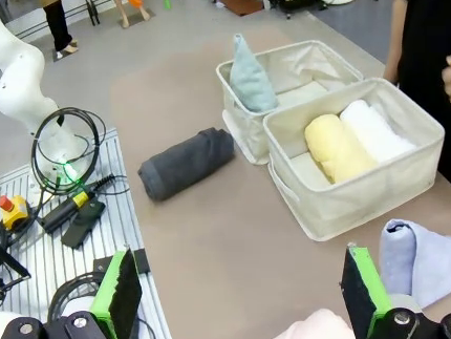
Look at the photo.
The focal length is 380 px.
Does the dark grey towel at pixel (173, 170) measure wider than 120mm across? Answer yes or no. No
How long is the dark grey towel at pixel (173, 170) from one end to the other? About 211mm
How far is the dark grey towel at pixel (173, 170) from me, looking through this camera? About 750mm
